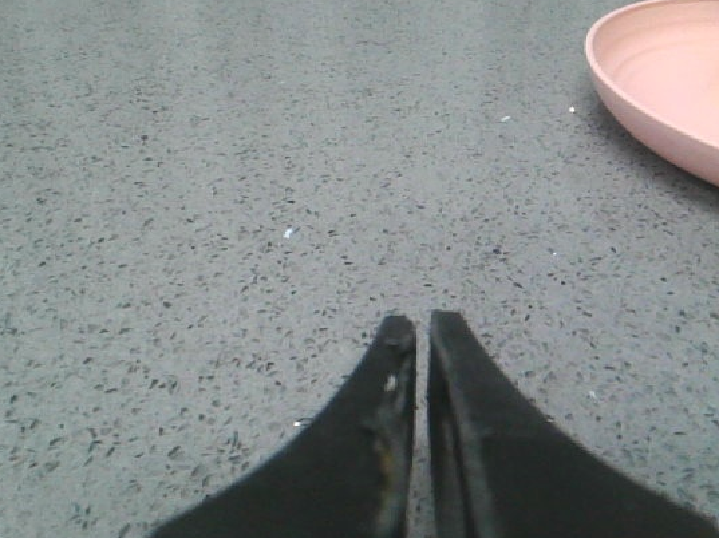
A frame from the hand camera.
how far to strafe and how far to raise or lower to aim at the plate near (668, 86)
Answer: About 12.3cm right and 1.3cm up.
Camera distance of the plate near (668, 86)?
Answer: I'd estimate 32.2cm.
